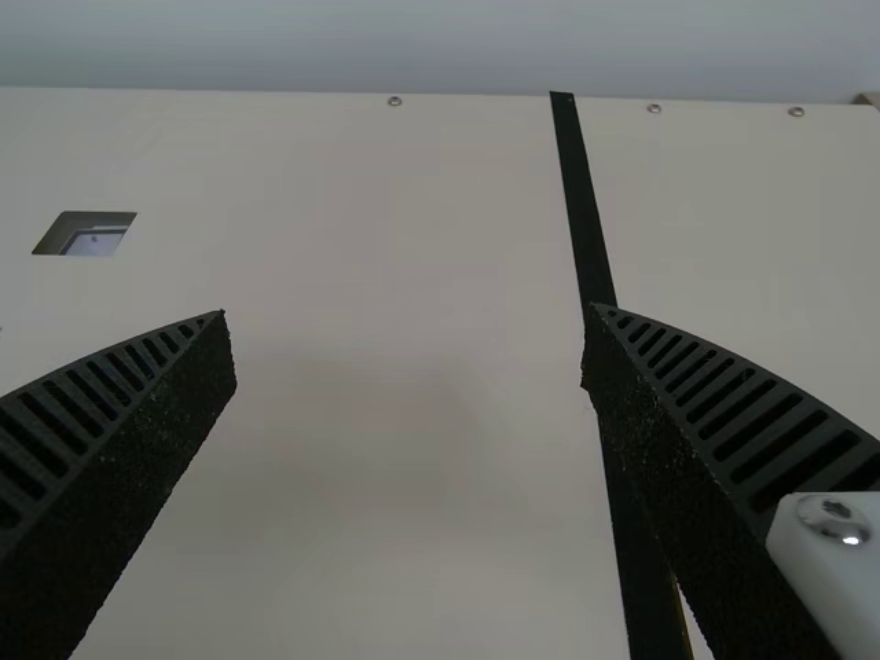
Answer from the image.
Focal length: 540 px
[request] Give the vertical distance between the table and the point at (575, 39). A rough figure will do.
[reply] 3 cm.
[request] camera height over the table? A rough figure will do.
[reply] 28 cm.
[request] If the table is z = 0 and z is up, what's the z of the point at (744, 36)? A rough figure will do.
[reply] 4 cm.
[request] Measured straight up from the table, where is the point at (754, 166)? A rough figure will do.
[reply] 0 cm.
